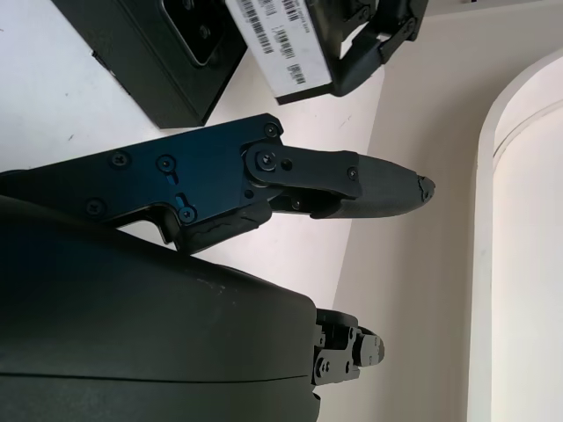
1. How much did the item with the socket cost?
I can't tell its price from the photo.
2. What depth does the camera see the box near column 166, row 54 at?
It's roughly 17.2 cm from the lens.
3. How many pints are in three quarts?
There are six pints in three quarts.
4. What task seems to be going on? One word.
Grasping
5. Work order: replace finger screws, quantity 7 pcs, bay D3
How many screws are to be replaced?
The work order lists 7 pcs.
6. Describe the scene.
Black mechanical fingers with screwed joints reach over a pale surface. Near them is a black boxy item with a socket and a white barcode label. A white curved rim runs along the right side.
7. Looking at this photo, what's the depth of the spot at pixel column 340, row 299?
It's about 68.8 cm away.
